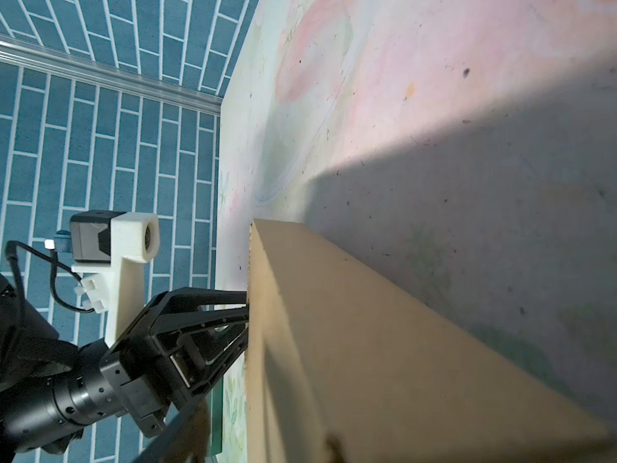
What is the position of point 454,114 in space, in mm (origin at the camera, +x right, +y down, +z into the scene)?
(65, -48, 128)

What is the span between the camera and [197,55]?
61.7 centimetres

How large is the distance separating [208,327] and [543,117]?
0.708ft

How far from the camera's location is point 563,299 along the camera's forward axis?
8.7 centimetres

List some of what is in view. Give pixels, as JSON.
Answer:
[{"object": "box", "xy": [388, 352]}]

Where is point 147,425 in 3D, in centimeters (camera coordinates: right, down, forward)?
(-11.0, 12.5, 19.5)

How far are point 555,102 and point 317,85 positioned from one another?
0.192 metres

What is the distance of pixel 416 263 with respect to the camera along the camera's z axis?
0.460ft

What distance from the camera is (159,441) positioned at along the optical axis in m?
0.073

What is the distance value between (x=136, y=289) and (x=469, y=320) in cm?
23.0

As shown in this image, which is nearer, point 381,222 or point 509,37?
point 509,37

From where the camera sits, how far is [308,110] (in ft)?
0.878

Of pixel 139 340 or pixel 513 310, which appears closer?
pixel 513 310

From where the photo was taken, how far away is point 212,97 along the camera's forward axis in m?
0.744

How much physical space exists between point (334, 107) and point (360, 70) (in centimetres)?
3.3

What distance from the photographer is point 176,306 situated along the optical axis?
9.77 inches

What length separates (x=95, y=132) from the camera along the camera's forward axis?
64.5cm

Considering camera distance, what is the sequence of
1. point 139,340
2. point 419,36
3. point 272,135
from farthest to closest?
point 272,135, point 139,340, point 419,36
